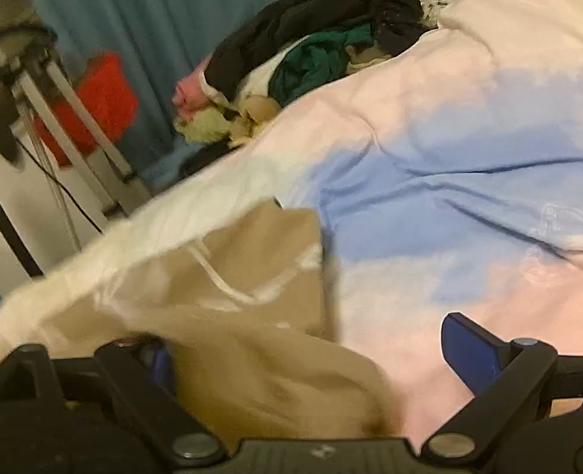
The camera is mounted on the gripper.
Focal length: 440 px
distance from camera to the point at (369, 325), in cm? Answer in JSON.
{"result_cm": 24.7}
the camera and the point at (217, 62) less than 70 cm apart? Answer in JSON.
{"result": false}
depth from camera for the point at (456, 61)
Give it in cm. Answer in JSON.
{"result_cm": 41.1}
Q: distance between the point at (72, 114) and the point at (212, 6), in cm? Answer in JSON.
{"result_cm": 58.9}
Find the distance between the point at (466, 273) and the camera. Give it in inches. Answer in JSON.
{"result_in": 9.5}
